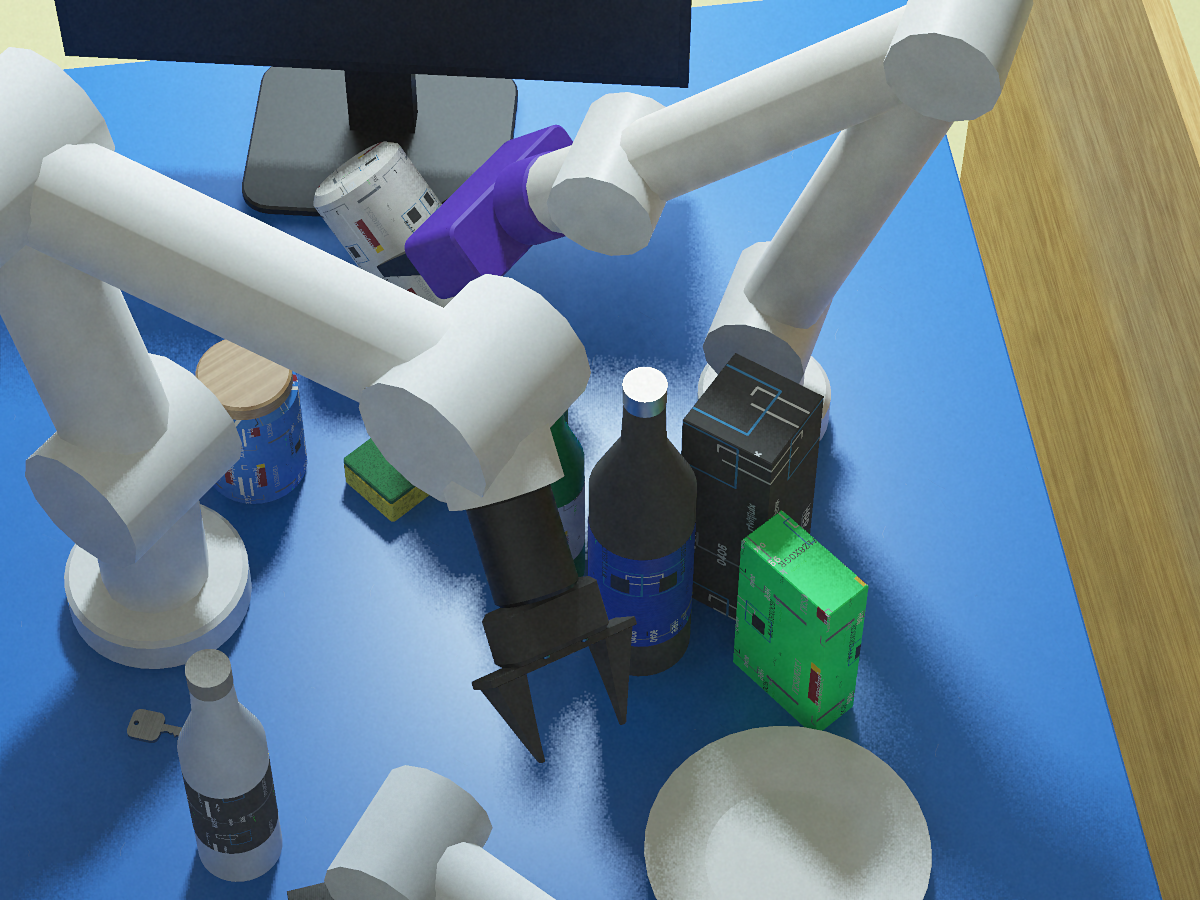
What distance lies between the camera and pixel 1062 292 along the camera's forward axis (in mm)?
2572

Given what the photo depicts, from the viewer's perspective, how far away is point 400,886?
1.572 metres

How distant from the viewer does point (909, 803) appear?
216.9 centimetres

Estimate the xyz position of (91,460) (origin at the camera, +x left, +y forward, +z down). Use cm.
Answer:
(34.9, 209.9, 0.7)

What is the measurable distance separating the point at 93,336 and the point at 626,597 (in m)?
0.423

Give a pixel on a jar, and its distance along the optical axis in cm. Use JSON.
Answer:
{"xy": [257, 422], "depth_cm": 226.8}

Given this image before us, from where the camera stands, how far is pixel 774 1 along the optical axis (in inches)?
105.40

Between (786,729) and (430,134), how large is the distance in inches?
25.71

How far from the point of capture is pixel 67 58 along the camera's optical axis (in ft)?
12.354

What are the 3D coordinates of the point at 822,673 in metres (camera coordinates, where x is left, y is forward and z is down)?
(-0.157, 2.158, 0.158)

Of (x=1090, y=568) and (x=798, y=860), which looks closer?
(x=798, y=860)

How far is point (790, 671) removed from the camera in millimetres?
2196

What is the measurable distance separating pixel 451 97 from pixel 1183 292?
69.3cm

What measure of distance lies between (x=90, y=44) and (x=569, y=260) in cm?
42.9

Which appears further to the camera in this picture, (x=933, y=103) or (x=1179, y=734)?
(x=1179, y=734)

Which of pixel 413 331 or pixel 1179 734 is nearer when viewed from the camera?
pixel 413 331

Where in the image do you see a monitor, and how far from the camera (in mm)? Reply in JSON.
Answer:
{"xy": [387, 71], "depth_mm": 2497}

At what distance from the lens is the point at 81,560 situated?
89.60 inches

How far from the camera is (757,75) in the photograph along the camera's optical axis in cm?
207.9
